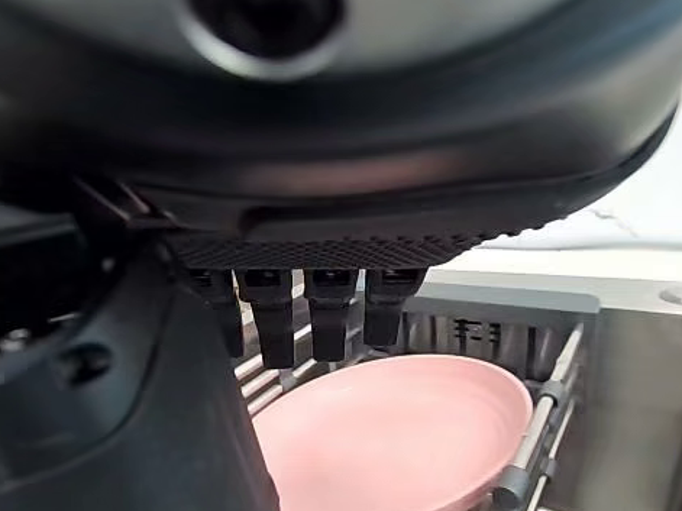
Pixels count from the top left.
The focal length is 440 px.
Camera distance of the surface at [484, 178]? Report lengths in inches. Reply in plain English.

It's about 2.3 in away.

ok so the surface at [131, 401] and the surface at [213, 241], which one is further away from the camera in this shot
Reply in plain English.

Farther: the surface at [213, 241]

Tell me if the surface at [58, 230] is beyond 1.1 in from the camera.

yes

